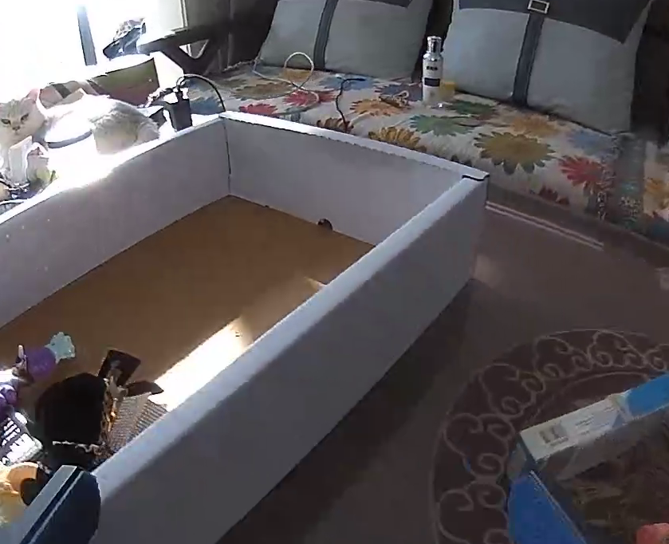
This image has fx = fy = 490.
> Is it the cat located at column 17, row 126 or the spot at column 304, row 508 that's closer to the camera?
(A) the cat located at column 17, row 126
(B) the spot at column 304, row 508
(B) the spot at column 304, row 508
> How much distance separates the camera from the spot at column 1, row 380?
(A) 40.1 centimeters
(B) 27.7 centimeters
(B) 27.7 centimeters
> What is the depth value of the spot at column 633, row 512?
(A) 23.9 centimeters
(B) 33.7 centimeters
(A) 23.9 centimeters
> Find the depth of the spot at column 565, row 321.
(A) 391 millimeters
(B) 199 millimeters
(A) 391 millimeters
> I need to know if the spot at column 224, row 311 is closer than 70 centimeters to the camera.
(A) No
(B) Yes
(B) Yes
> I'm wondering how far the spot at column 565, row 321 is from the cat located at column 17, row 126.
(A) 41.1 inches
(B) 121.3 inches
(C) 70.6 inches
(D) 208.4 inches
(A) 41.1 inches
